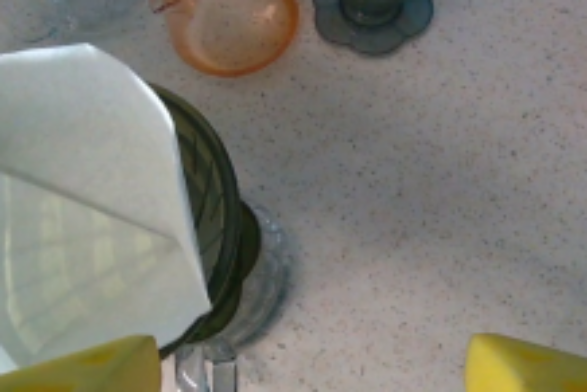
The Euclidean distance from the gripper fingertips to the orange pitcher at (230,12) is 335 mm.
